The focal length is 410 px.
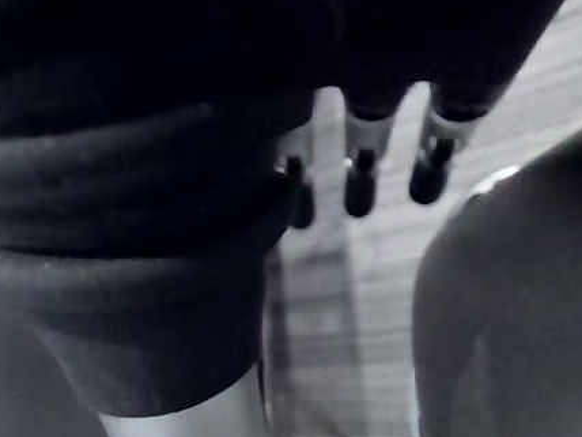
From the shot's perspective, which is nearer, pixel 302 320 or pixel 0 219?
pixel 0 219

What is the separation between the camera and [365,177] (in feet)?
0.57

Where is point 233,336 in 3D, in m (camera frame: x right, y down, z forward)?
(-0.010, 0.020, 0.068)

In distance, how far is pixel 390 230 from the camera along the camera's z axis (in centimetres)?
64.6

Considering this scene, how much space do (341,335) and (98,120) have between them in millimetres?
670

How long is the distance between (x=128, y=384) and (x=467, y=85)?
86 mm

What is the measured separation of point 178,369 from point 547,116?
2.014ft

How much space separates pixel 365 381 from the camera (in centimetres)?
63.4

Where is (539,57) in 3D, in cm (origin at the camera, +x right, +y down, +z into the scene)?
(33.7, -21.7, 55.6)

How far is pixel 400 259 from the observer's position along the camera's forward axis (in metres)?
0.63

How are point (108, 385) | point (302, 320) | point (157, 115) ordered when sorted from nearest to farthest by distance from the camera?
point (157, 115) < point (108, 385) < point (302, 320)

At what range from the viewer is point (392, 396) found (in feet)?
1.98

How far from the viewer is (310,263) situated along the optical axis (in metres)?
0.73

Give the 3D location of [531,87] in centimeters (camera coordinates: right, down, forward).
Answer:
(32.8, -17.8, 55.5)

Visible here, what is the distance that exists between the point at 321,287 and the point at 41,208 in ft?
2.22

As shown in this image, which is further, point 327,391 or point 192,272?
point 327,391

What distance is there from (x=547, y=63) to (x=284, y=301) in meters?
0.55

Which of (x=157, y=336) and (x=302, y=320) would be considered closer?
(x=157, y=336)

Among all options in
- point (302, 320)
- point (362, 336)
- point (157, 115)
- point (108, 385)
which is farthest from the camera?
point (302, 320)

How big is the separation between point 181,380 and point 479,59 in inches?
3.07

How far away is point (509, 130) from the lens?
1.851 feet

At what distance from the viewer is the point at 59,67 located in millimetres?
41

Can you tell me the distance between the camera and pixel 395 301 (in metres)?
0.62
